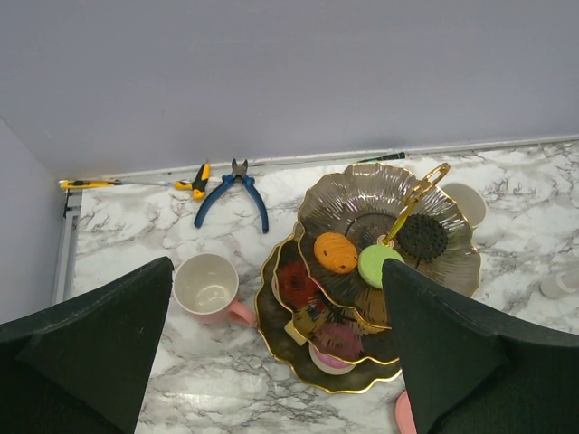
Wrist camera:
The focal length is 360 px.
How far away along the pointing direction is the round yellow cookie at (336,253) from the gripper fingertips?
Answer:
Roughly 10.0 centimeters ahead of the tips.
Would you say the green cookie at (373,257) is less than 46 centimeters from the gripper's fingertips? Return a boolean.
Answer:
true
